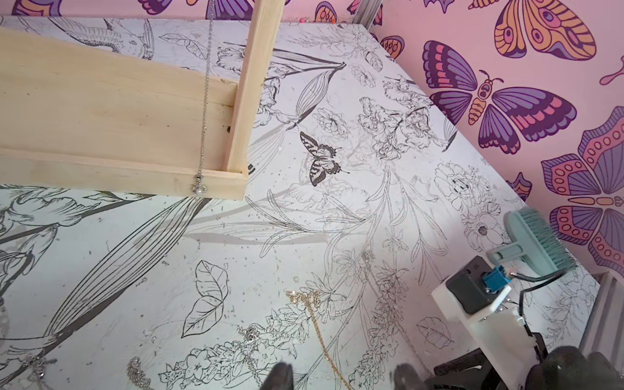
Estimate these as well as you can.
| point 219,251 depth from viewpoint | 32 cm |
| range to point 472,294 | 23 cm |
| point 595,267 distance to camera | 54 cm |
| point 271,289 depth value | 32 cm |
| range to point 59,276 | 27 cm |
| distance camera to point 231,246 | 33 cm |
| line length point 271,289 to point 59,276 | 17 cm |
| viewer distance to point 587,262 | 55 cm |
